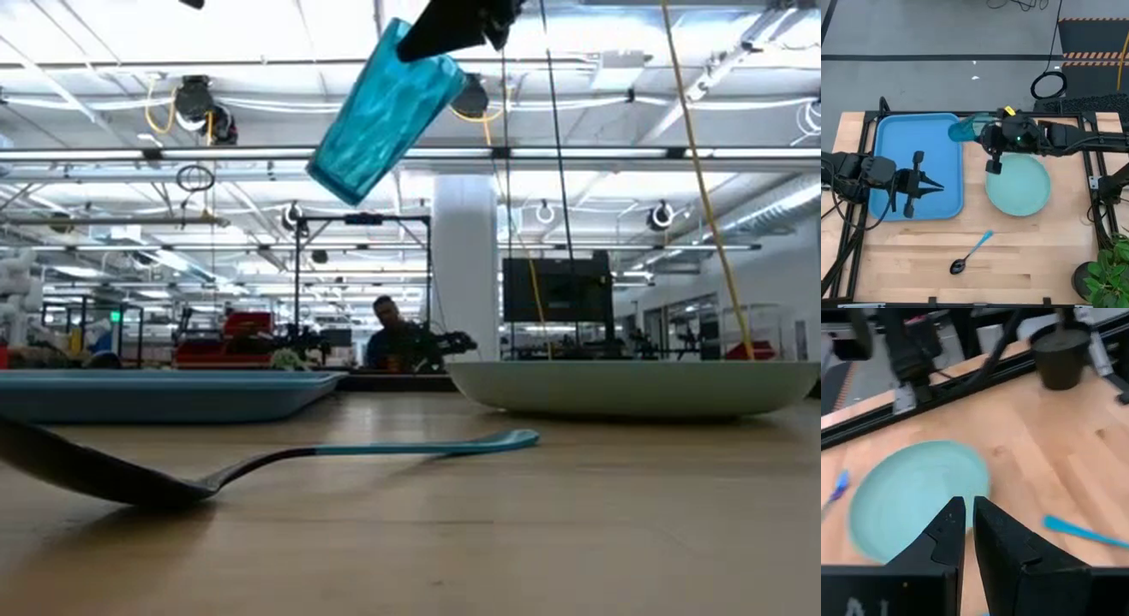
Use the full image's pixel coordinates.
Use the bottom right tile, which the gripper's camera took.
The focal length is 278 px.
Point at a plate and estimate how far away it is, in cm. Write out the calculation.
Position in the image: (917, 496)
Edges: (849, 525), (987, 466)
Span in pixels = √((987 − 849)² + (525 − 466)²) = 150 px
Actual span ≈ 24.5 cm
Distance from the camera = focal length × actual span ÷ span in pixels = 278 × 24.5 ÷ 150 = 45.4 cm
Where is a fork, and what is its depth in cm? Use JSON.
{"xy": [840, 487], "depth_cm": 57.0}
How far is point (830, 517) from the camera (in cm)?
52.6
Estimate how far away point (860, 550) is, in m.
0.411
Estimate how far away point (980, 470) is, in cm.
45.3
